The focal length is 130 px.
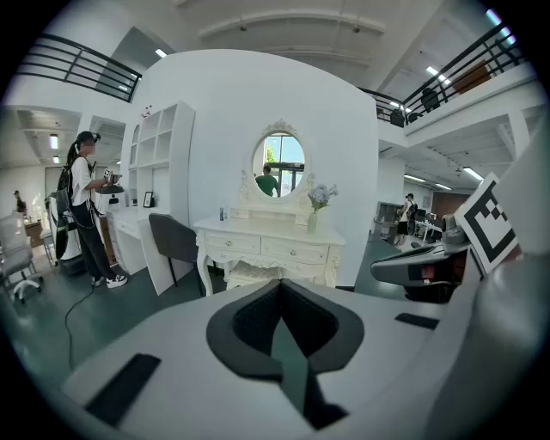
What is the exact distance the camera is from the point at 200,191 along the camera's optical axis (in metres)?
1.212

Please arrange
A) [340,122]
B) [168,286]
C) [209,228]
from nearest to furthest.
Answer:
[209,228]
[340,122]
[168,286]

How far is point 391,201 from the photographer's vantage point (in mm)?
3789

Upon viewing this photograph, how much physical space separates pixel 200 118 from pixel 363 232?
2.011m

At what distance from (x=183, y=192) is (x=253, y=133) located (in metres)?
0.933

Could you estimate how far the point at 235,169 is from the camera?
3.623 feet

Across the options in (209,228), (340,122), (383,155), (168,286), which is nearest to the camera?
(209,228)

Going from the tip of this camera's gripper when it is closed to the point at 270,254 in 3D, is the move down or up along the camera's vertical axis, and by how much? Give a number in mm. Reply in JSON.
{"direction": "down", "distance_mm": 158}

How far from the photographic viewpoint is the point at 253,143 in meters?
1.013

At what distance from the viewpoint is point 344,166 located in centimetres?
98.1

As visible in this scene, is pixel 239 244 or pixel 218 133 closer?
pixel 239 244

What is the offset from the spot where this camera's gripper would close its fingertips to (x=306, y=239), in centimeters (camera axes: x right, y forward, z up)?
(15.4, 59.4, -5.3)

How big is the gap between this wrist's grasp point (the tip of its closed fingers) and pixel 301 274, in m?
0.703

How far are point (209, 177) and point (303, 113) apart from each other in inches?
41.48

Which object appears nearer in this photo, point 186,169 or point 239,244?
point 239,244

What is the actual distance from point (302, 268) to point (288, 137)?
1031 millimetres

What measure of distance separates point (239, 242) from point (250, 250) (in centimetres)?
8.4

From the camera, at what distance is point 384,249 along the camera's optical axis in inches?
96.59

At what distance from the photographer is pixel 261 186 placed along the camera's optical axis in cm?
110.5

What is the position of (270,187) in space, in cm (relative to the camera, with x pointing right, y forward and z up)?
(-5.8, 109.9, 28.0)

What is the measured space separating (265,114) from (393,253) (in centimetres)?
341.0

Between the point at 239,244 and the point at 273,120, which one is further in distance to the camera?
the point at 273,120

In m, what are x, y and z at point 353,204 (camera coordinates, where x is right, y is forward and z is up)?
(0.670, 1.039, 0.133)

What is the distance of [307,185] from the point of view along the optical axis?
1.032 metres

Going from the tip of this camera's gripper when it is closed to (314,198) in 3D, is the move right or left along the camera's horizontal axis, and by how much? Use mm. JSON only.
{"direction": "right", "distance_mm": 192}

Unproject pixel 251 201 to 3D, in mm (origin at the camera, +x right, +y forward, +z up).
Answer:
(-224, 1115, 163)

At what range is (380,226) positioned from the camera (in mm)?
3930
